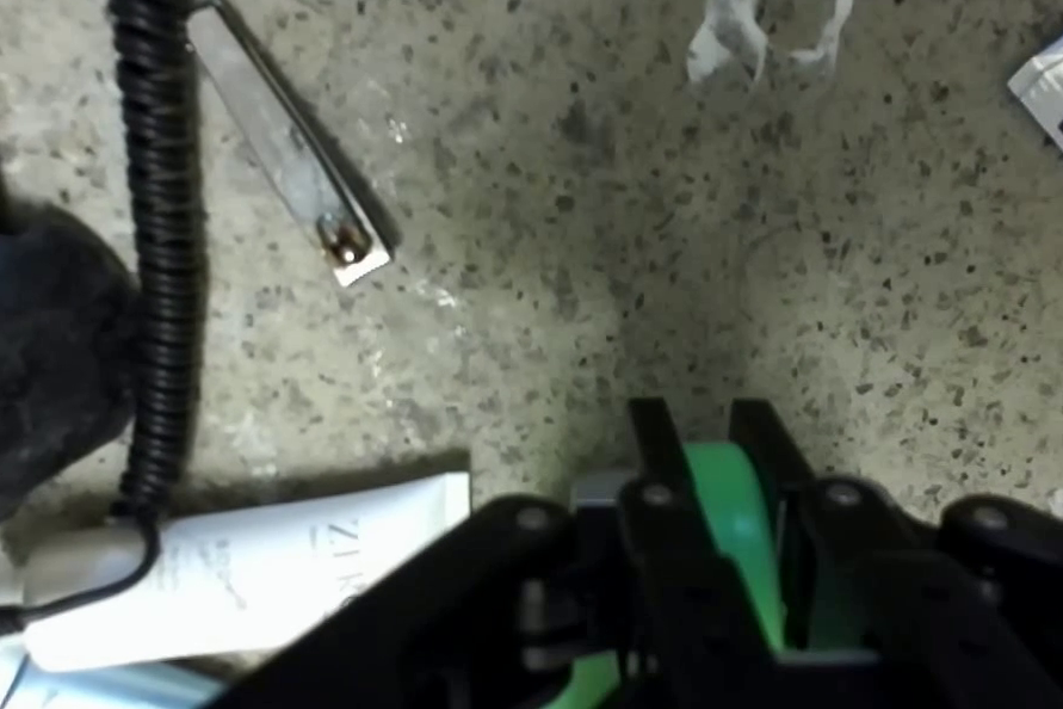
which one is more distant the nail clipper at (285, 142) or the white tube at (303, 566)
Given the nail clipper at (285, 142) and the white tube at (303, 566), the farther one from the lens is the white tube.

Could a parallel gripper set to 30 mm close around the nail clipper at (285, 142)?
yes

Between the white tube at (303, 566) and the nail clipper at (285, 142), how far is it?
The nail clipper at (285, 142) and the white tube at (303, 566) are 91 mm apart.

